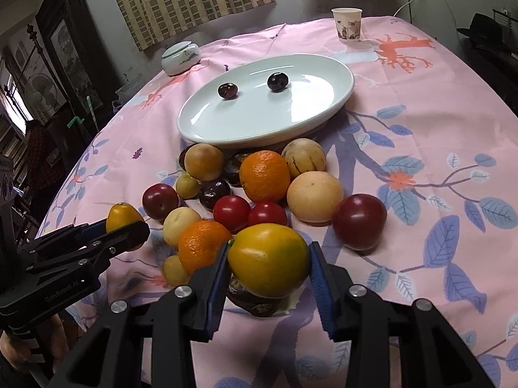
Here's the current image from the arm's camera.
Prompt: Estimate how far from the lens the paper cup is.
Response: 15.0 in

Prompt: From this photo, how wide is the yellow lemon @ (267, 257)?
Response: 1.6 in

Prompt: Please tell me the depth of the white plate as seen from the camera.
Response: 11.5 in

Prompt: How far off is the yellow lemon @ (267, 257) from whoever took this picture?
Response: 3.9 in

